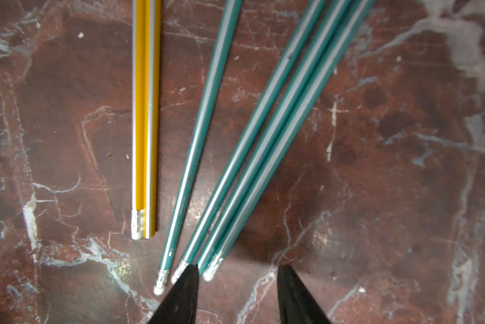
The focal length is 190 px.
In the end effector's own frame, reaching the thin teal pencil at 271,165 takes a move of 1.7 cm to the right, 4.1 cm up and 2.7 cm forward.
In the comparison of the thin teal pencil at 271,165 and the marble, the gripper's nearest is the thin teal pencil.
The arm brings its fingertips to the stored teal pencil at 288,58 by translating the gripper 2.4 cm to the right, 8.8 cm up and 4.0 cm forward.
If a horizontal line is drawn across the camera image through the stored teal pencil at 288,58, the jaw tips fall below it.
